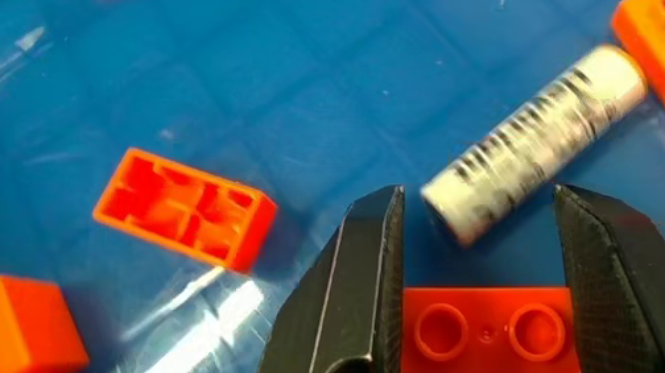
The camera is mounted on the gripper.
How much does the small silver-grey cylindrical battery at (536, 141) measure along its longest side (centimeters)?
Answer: around 5.3 cm
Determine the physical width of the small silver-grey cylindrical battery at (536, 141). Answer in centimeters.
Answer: around 1.5 cm
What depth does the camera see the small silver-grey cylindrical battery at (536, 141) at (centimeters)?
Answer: around 10.5 cm
